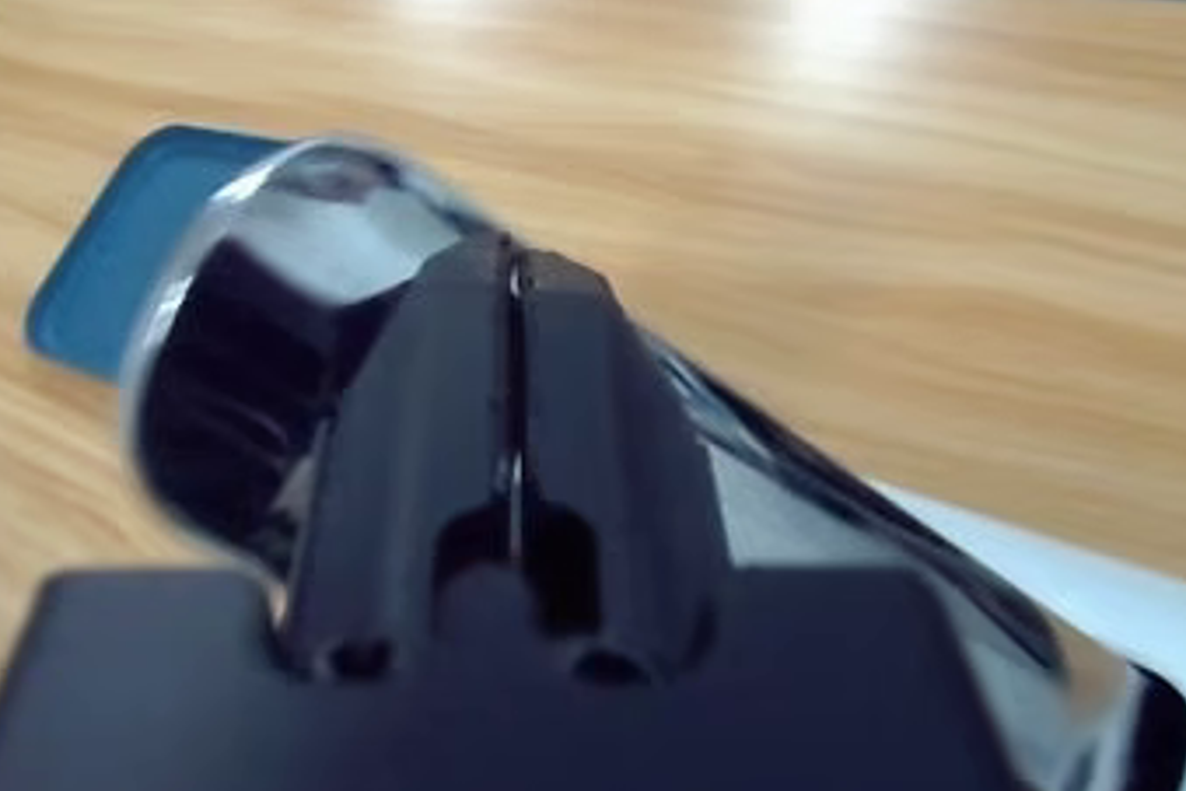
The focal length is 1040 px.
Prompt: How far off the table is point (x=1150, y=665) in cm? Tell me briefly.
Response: Measured up from the table, point (x=1150, y=665) is at 21.4 cm.

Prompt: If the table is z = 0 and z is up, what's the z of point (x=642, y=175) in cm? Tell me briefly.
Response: Relative to the table, the height of point (x=642, y=175) is 0.0 cm.

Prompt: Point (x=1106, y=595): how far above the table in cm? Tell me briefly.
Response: Measured up from the table, point (x=1106, y=595) is at 20.5 cm.

